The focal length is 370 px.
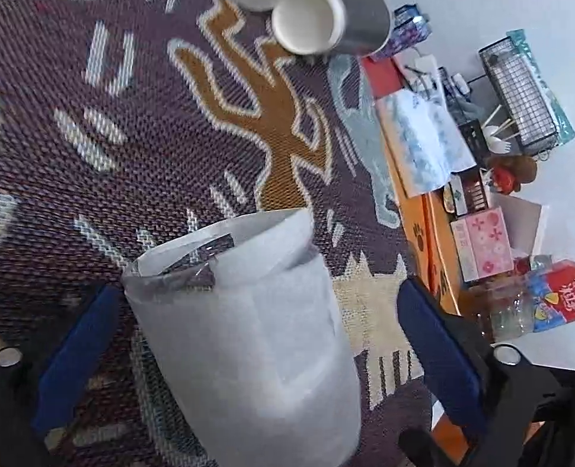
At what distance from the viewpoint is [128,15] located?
0.156 metres

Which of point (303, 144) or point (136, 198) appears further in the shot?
point (303, 144)

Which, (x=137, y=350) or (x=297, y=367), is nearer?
(x=297, y=367)

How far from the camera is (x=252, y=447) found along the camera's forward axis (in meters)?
0.107

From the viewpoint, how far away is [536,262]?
2.221ft

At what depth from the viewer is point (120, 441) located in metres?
0.113

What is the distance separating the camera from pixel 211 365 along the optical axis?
0.101 meters

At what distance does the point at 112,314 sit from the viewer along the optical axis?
104mm

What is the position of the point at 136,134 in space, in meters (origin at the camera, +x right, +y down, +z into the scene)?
(-0.067, -0.043, 0.147)

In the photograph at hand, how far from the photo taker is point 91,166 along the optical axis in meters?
0.129

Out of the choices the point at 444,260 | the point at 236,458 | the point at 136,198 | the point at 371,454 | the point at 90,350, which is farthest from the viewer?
the point at 444,260

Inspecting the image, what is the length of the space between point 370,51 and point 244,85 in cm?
20.6

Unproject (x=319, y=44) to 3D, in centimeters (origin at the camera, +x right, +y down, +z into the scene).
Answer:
(2.9, -15.4, 27.0)

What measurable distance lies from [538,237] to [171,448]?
75.7 centimetres

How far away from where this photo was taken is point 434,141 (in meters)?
0.455

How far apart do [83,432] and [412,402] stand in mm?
326

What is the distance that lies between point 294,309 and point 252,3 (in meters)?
0.252

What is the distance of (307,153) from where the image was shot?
273mm

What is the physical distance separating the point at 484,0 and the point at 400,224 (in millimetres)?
936

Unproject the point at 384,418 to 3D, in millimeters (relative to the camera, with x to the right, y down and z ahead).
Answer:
(86, 164, 282)

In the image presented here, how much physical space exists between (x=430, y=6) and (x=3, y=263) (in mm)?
1244

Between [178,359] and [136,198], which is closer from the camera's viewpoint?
[178,359]

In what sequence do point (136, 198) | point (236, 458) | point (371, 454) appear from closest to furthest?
point (236, 458) < point (136, 198) < point (371, 454)
